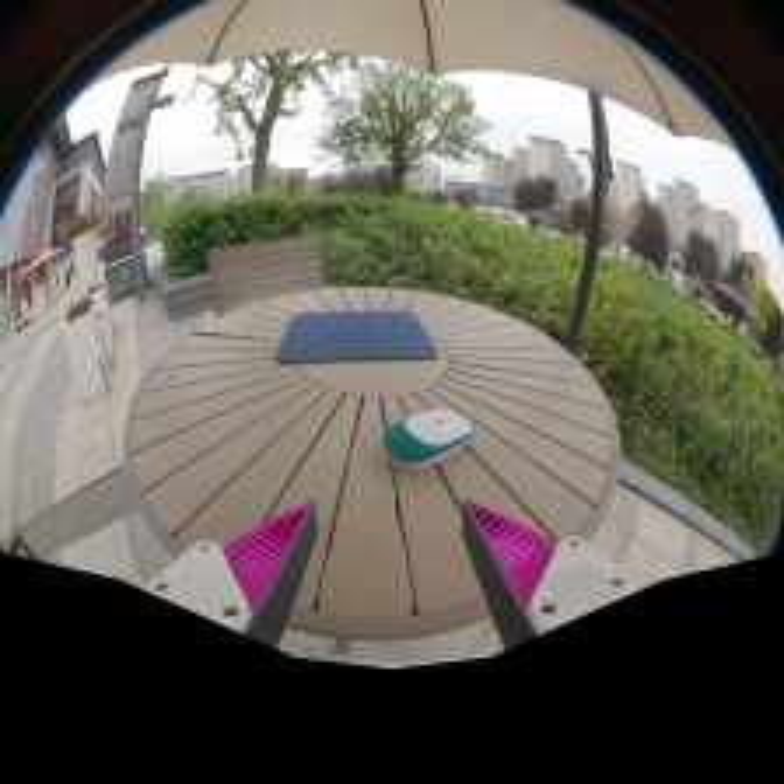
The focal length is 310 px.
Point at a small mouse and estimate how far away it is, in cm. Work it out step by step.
Position in the image: (421, 439)
Opposite edges: (416, 413), (440, 460)
Apparent size = √((440 - 416)² + (460 - 413)²) = 53 px
Actual size ≈ 5.3 cm
Distance from the camera = focal length · actual size / apparent size = 310 · 5.3 / 53 = 31.0 cm
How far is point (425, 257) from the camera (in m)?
2.14
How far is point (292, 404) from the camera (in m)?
0.36
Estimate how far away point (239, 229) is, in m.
2.74
